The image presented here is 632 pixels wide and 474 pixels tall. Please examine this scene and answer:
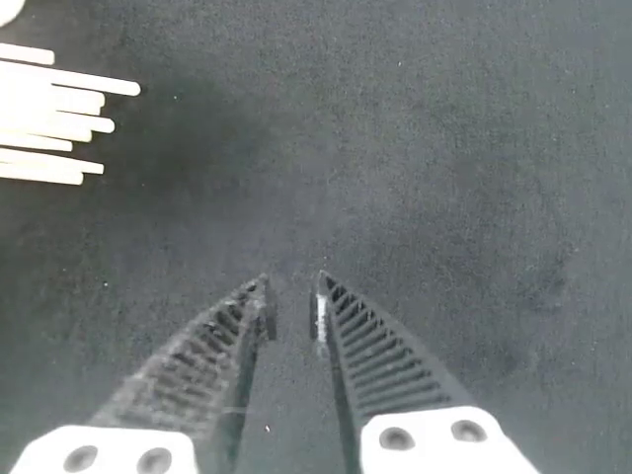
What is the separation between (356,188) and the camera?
22.0 cm

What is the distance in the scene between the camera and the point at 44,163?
187mm

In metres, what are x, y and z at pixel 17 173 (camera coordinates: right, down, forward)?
(-0.120, -0.024, 0.184)

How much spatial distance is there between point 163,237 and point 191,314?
3.6cm

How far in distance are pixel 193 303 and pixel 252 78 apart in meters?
0.108

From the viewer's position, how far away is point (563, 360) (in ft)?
0.781

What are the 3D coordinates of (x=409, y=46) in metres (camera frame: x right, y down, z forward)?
(0.052, -0.096, 0.235)

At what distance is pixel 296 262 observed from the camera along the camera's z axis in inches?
8.25

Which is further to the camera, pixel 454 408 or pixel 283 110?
pixel 283 110

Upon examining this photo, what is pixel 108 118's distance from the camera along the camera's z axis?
0.640 feet

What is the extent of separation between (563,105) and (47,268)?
0.274 meters

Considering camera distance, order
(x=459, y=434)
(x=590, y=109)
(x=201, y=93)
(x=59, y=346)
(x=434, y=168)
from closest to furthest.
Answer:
1. (x=459, y=434)
2. (x=59, y=346)
3. (x=201, y=93)
4. (x=434, y=168)
5. (x=590, y=109)

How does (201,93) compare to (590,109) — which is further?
(590,109)

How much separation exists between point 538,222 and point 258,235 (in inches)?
5.98

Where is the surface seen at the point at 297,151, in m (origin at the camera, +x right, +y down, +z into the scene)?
(-0.006, -0.038, 0.215)

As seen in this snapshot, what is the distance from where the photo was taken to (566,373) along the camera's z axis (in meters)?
0.238

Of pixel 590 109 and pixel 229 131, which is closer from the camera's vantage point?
pixel 229 131

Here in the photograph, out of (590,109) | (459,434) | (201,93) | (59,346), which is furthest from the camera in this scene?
(590,109)

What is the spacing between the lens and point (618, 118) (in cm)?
26.3

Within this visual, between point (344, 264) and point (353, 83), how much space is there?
9.1 cm

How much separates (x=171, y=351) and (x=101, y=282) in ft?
0.376

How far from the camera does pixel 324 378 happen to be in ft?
0.680

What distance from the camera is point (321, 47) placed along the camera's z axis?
22.3 cm
